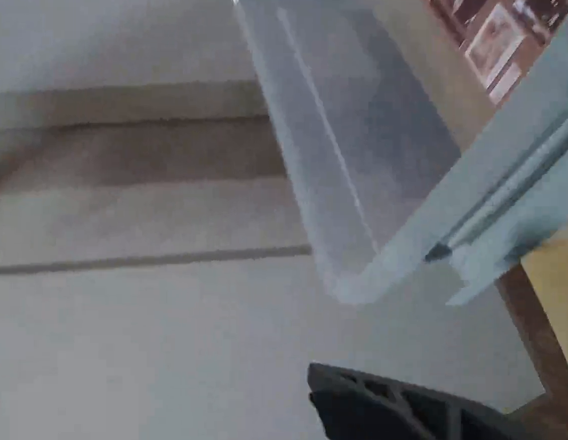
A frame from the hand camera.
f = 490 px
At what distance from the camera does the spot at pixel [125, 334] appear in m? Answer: 1.18 m
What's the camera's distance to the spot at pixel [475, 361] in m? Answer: 1.40 m
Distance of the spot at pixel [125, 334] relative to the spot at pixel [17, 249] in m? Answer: 0.56 m
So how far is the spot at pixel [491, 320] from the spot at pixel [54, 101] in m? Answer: 1.62 m
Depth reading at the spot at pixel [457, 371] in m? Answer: 1.37 m
